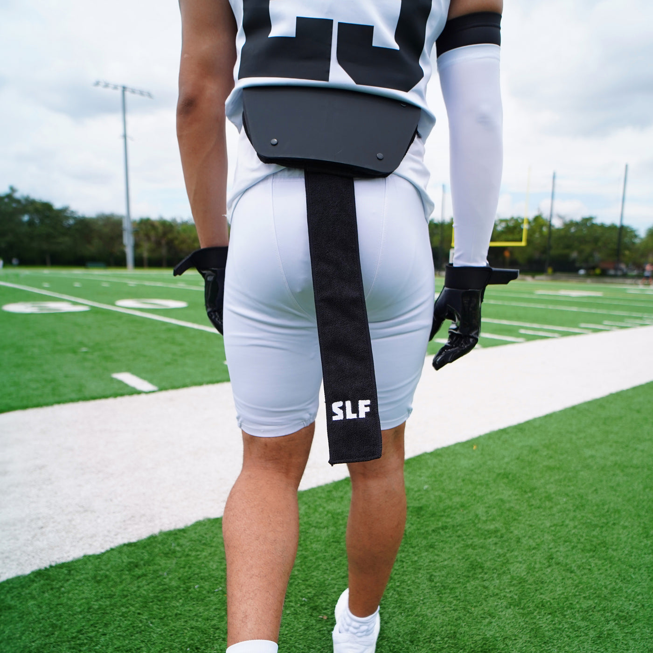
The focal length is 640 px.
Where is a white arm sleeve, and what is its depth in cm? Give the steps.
Location: (473, 145)
Edge pixels: (473, 45), (475, 265)
Size in the image = √((475 - 473)² + (265 - 45)²) = 220 px
Actual size ≈ 40.2 cm
Distance = focal length · actual size / size in the image = 640 · 40.2 / 220 = 116.9 cm
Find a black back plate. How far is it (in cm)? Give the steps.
Location: (329, 129)
Edge pixels: (243, 119), (413, 138)
Size in the image = √((413 - 243)² + (138 - 119)²) = 171 px
Actual size ≈ 26.8 cm
Distance = focal length · actual size / size in the image = 640 · 26.8 / 171 = 100.3 cm
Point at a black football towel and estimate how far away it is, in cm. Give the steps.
Location: (341, 319)
Edge pixels: (325, 173), (357, 460)
Size in the image = √((357 - 325)² + (460 - 173)²) = 289 px
Actual size ≈ 44.7 cm
Distance = focal length · actual size / size in the image = 640 · 44.7 / 289 = 99.0 cm
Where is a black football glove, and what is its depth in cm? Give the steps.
Location: (463, 308)
Edge pixels: (436, 368), (482, 267)
Size in the image = √((482 - 436)² + (368 - 267)²) = 111 px
Actual size ≈ 21.7 cm
Distance = focal length · actual size / size in the image = 640 · 21.7 / 111 = 125.1 cm
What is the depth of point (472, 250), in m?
1.236
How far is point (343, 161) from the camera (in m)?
0.992
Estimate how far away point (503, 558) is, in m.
1.726
